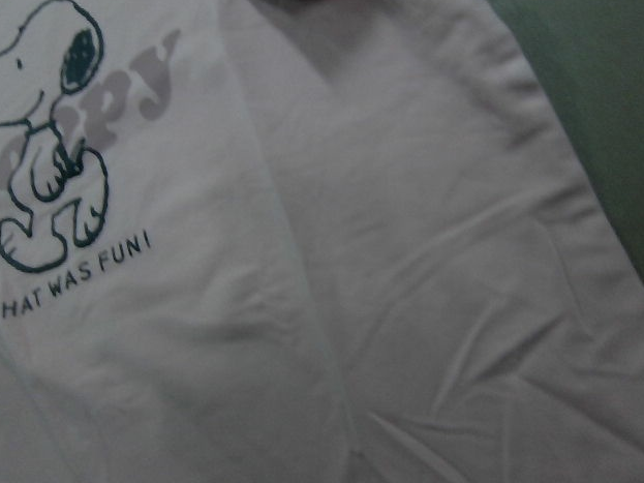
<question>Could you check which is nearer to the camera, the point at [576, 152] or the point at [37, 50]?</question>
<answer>point at [576, 152]</answer>
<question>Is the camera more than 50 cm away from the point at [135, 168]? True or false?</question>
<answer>false</answer>
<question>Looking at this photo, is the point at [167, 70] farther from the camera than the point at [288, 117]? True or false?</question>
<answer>true</answer>
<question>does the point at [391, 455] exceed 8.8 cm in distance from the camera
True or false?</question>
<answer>true</answer>
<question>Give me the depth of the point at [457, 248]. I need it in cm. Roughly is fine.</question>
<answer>18</answer>
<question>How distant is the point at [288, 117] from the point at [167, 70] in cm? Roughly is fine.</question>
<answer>8</answer>
